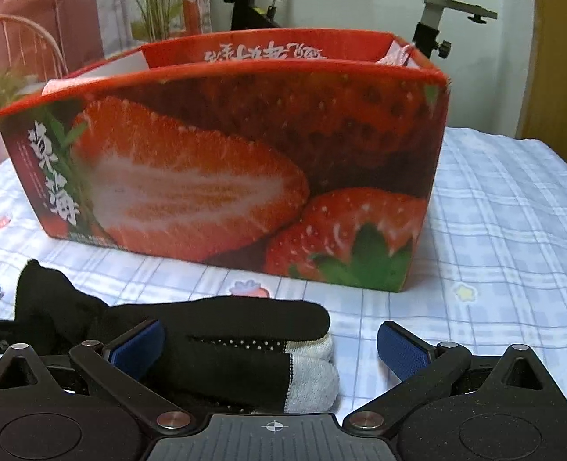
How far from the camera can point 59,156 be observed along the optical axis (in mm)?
182

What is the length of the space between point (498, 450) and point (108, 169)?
21.7 cm

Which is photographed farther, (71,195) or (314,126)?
(71,195)

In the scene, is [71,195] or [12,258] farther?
[12,258]

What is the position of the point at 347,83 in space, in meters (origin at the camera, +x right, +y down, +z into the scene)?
(0.026, -0.059, 0.122)

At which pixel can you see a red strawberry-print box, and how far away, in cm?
(225, 164), 16.0 cm

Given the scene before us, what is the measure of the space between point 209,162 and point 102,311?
0.092m

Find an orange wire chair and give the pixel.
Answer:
(1, 50)

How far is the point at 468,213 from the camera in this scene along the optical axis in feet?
0.816

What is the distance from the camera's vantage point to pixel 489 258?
0.675 feet

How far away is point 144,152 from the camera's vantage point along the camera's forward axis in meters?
0.166

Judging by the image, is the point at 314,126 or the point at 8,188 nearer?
the point at 314,126

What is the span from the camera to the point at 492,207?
25.6cm

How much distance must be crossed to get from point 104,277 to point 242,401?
0.153 m

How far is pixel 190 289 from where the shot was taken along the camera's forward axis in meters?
0.200

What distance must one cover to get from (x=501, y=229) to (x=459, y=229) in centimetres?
4.3

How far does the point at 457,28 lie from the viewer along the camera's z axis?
2.820ft

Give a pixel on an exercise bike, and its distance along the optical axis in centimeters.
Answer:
(440, 6), 64.6 centimeters

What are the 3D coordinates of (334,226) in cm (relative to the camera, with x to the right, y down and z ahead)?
(2.6, -0.2, 17.0)

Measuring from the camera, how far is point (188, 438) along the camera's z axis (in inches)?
1.92
